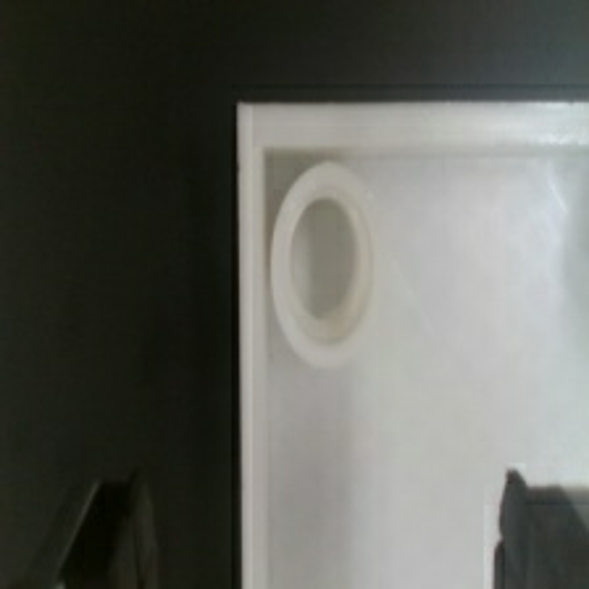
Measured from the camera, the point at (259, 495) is 6 inches away.
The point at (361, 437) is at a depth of 6 inches.
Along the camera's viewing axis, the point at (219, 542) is 6 inches out.
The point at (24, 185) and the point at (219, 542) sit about 4 inches from each other.
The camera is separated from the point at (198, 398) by 6 inches.
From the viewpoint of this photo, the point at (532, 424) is 6 inches away.
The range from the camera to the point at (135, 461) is 6 inches.
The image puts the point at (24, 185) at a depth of 6 inches.
